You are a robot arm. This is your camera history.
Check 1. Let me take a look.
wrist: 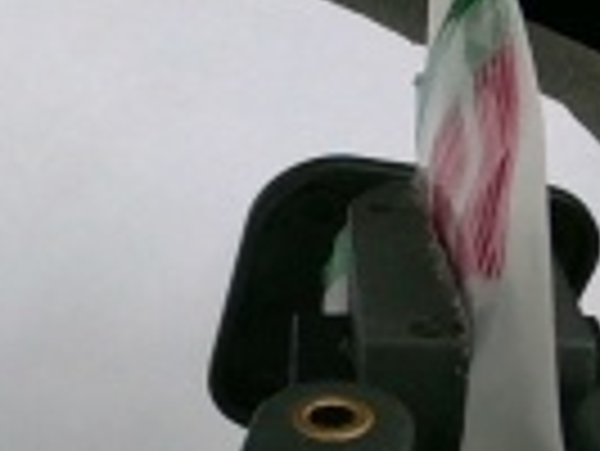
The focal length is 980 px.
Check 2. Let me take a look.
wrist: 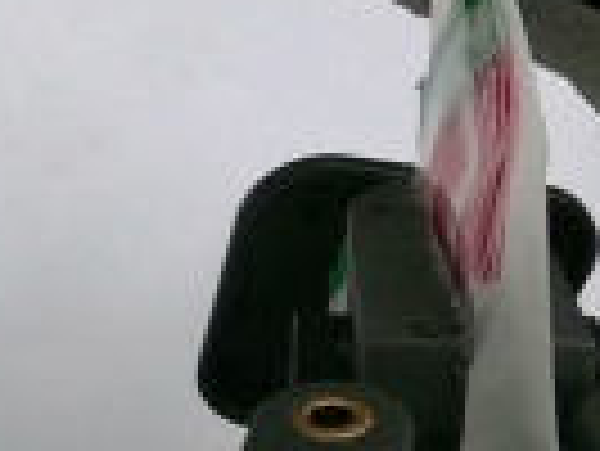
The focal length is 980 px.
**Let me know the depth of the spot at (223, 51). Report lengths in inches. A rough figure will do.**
17 inches from the camera.

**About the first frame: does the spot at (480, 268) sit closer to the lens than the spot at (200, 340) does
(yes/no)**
yes

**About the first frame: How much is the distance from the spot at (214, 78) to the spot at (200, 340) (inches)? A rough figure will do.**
My estimate is 5 inches.

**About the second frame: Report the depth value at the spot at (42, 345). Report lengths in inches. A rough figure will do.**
Depth: 13 inches.

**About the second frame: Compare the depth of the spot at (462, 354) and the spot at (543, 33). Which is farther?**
The spot at (543, 33).

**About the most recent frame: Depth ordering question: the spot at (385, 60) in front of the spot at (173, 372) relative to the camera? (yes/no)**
no

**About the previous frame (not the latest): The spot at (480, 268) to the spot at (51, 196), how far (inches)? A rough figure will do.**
About 12 inches apart.

